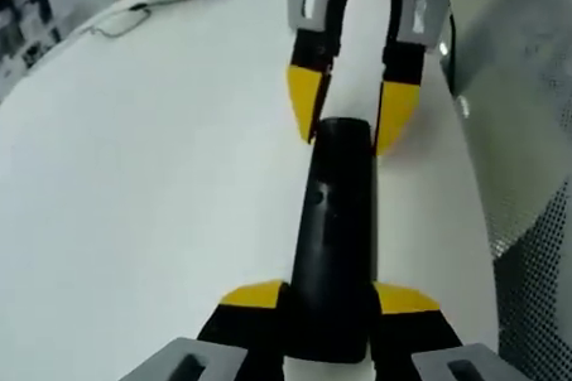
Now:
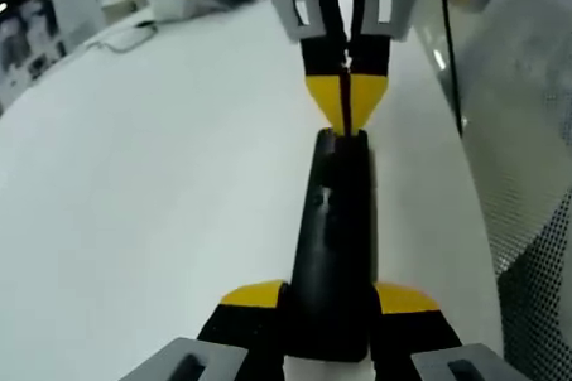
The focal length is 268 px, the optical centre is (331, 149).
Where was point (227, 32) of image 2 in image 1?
[222, 13]
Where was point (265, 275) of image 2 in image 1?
[264, 274]
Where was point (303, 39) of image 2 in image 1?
[303, 30]
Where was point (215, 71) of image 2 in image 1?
[209, 55]
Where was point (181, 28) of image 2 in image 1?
[174, 10]
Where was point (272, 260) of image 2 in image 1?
[269, 257]
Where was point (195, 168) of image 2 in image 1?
[189, 160]
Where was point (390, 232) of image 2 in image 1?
[391, 230]
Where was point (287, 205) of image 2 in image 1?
[284, 200]
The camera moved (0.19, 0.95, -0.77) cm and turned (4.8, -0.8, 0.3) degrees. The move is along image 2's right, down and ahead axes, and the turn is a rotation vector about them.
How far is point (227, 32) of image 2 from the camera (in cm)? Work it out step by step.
In image 1: (222, 13)
Lens distortion: too large to triangulate
Depth by eye ≈ 43.3 cm
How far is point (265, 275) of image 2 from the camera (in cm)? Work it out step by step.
In image 1: (264, 274)
Lens distortion: too large to triangulate
Depth by eye ≈ 13.3 cm
